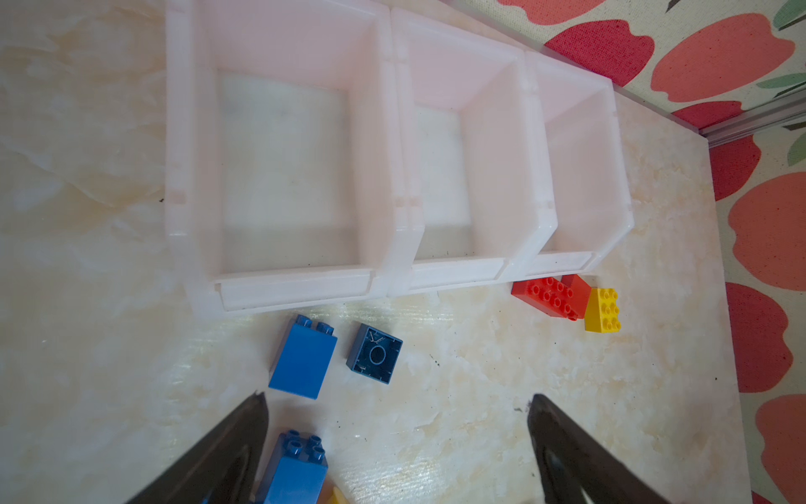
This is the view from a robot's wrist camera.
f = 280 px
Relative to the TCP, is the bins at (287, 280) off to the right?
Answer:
no
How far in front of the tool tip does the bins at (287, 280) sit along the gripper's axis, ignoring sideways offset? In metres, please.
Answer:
The approach depth from the fingertips to the bins at (287, 280) is about 0.082 metres.
